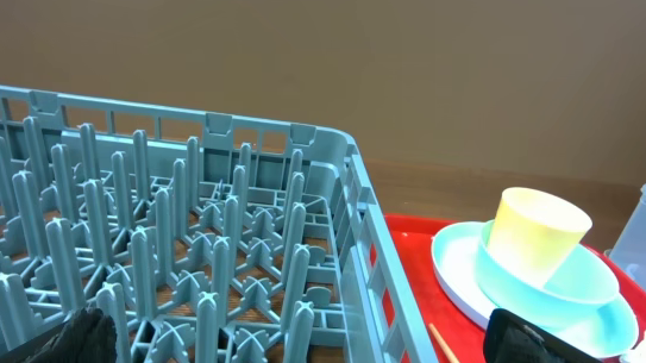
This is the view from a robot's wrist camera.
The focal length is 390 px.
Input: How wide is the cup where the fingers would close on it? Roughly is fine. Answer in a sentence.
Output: The width across the cup works out to 3 in.
